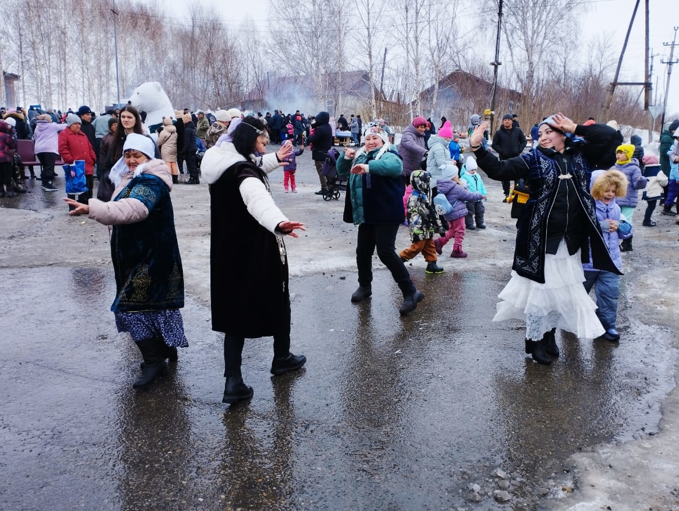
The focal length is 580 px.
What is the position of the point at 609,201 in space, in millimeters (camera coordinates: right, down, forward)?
(2511, -500, 5391)

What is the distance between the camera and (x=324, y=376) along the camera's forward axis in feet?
14.6

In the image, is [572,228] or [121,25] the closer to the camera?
[572,228]

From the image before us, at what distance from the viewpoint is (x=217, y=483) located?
3127 mm

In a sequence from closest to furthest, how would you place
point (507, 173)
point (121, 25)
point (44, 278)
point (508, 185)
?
point (507, 173) < point (44, 278) < point (508, 185) < point (121, 25)

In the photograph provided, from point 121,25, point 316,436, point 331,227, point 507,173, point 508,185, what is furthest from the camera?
point 121,25

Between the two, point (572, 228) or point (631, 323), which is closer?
point (572, 228)

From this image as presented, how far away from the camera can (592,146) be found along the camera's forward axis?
4.43 meters

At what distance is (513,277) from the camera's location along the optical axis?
4781mm

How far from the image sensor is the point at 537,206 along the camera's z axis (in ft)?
14.7

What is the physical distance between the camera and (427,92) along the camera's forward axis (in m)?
39.8

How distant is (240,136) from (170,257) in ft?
3.46

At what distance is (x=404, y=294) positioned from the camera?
5.94 m

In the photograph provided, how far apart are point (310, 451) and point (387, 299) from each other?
3.07m

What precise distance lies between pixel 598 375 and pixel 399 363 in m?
1.54

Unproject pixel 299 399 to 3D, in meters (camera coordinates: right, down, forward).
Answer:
(-0.28, 1.01, 4.07)

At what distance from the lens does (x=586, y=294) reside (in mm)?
4618

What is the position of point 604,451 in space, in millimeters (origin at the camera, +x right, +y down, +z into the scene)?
(1560, 1154, 3428)

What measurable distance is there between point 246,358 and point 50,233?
6.36m

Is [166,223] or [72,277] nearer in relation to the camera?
[166,223]

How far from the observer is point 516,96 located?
3262 cm

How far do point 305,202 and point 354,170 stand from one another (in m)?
7.50

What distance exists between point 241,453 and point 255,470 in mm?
194
